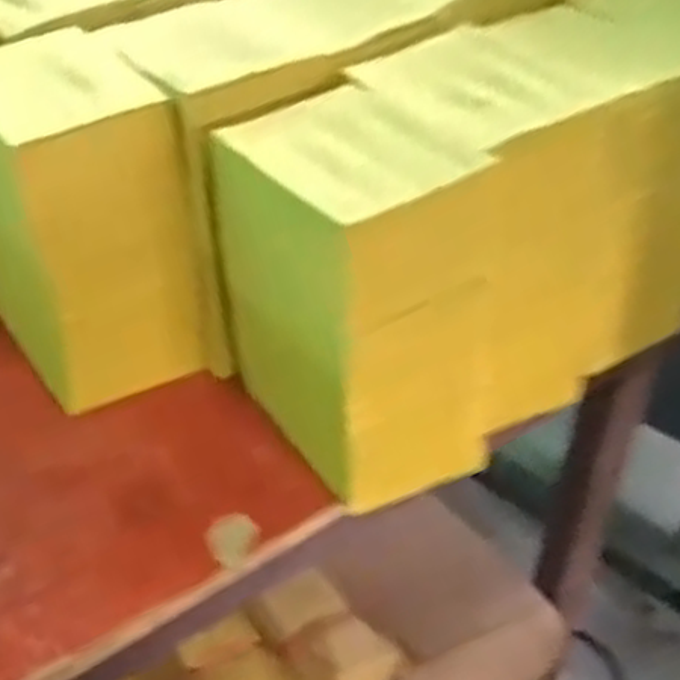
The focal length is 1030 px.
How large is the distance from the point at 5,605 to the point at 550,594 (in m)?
0.65

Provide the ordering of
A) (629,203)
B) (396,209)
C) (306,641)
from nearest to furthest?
(396,209) < (629,203) < (306,641)

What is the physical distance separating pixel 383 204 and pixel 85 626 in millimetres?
311

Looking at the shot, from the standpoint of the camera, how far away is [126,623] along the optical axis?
62.4 cm

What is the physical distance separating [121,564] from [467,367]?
26.3 cm

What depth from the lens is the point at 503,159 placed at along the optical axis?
2.126 feet

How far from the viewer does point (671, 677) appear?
1561 millimetres

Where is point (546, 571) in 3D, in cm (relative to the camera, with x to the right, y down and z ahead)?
(21.4, 24.2, 108.4)

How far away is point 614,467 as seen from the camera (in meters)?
1.01

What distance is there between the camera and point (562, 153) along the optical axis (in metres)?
0.67

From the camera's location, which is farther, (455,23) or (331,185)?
(455,23)

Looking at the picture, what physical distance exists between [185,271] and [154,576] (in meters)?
0.24

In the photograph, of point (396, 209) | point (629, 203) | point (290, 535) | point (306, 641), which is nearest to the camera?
point (396, 209)

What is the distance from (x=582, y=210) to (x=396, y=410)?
18.5cm

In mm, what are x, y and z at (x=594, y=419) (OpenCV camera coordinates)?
(233, 75, 981)

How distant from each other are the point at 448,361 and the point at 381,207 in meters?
0.13

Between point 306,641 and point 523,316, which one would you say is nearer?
point 523,316

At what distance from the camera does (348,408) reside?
65.9 centimetres

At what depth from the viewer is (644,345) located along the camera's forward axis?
0.87 m

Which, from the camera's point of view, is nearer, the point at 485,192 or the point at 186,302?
the point at 485,192

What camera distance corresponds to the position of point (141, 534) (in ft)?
2.24

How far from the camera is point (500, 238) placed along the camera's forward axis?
67.9 centimetres

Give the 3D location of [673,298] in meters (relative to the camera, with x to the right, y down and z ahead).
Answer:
(0.265, -0.031, 0.871)
